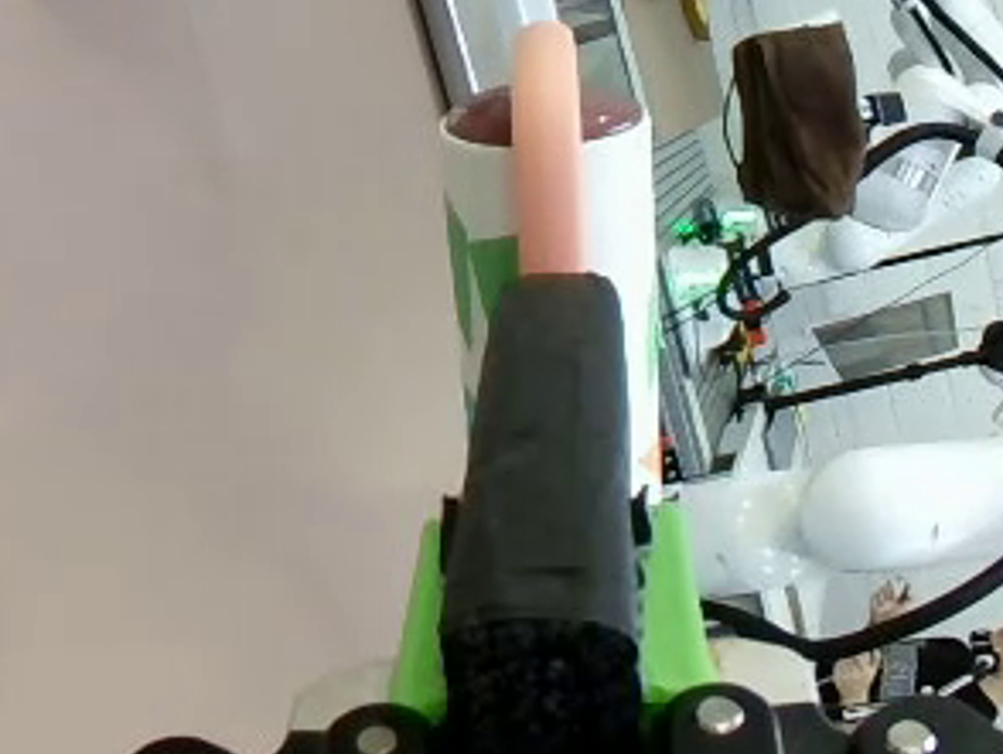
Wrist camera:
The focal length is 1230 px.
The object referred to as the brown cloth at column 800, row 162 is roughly 16.0 centimetres long.
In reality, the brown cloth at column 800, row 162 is 9.9 centimetres wide.
